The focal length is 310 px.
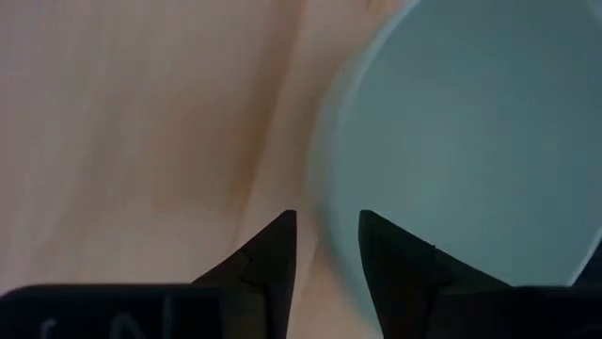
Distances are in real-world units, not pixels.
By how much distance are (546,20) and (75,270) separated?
250 mm

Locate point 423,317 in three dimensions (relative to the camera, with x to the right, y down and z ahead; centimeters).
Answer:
(2.5, 3.0, 6.2)

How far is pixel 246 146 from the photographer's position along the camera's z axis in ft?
0.522

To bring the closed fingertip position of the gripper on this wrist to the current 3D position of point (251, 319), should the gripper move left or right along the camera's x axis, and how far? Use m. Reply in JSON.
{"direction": "left", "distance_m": 0.018}

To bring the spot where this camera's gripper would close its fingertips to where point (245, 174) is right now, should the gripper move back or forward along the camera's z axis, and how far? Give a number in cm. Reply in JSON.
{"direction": "forward", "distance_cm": 5.2}

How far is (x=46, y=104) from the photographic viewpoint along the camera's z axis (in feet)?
0.408

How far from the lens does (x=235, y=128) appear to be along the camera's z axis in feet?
0.510

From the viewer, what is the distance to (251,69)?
0.153 meters

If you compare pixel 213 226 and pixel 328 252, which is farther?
pixel 328 252

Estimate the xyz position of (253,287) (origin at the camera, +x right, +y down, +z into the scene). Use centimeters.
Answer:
(-0.9, 2.1, 5.6)

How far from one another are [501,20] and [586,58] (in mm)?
44

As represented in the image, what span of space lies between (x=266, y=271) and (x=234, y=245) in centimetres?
11.0

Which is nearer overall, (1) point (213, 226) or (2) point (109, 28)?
(2) point (109, 28)

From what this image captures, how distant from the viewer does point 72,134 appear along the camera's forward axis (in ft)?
0.425

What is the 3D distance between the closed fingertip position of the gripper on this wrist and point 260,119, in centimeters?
7.6

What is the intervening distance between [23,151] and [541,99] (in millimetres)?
249

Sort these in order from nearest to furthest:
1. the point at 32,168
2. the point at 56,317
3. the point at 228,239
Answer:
the point at 56,317
the point at 32,168
the point at 228,239

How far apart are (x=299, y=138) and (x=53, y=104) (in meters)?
0.112

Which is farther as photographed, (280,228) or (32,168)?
(32,168)

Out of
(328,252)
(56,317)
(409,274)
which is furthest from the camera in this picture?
(328,252)

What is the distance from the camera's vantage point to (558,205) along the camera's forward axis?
16.6cm

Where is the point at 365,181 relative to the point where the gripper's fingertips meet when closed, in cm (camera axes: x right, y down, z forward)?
(2.4, -1.4, 5.6)

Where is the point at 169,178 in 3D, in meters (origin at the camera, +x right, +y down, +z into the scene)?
(-0.065, 0.003, 0.148)

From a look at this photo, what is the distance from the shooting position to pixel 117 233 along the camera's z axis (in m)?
0.143

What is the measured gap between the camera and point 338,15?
166 millimetres

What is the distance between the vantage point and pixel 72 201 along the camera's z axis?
13.4 cm

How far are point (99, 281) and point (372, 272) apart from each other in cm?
13.1
